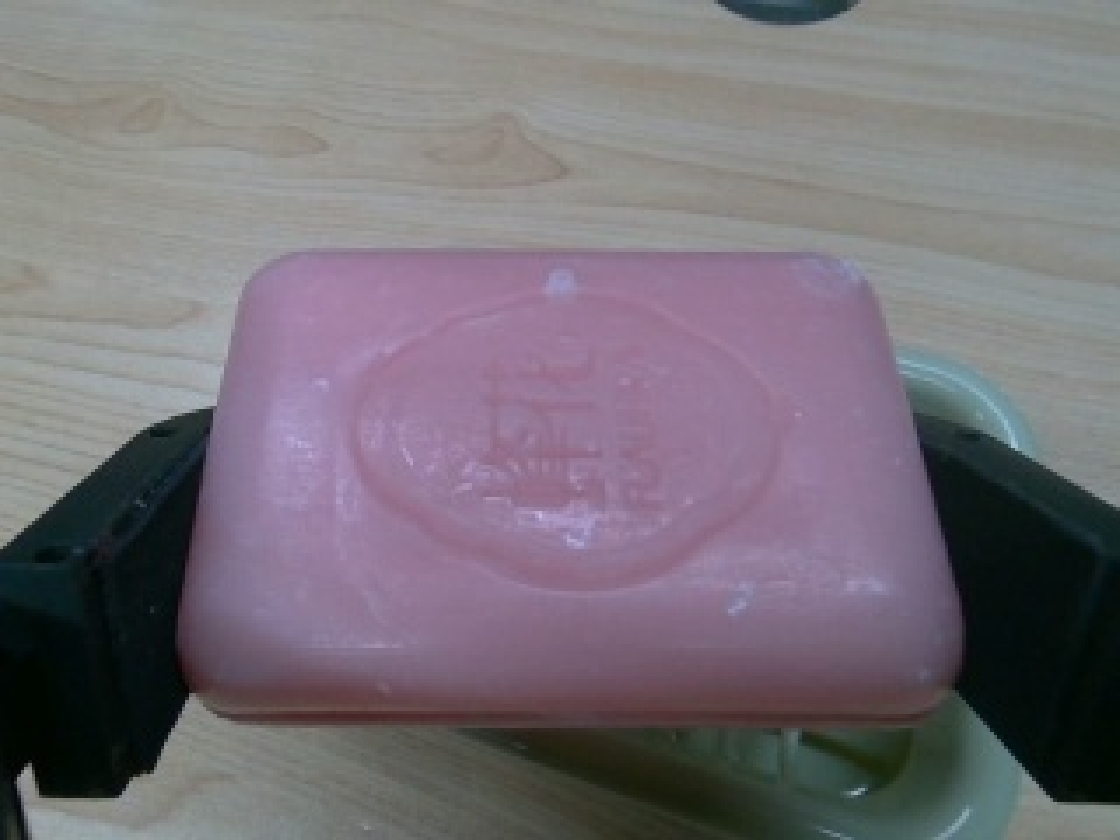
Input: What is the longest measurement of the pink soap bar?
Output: About 7.2 centimeters
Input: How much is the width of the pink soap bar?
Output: About 4.8 centimeters
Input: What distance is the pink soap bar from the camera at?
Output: About 7.3 centimeters
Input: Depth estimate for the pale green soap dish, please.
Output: About 11.0 centimeters
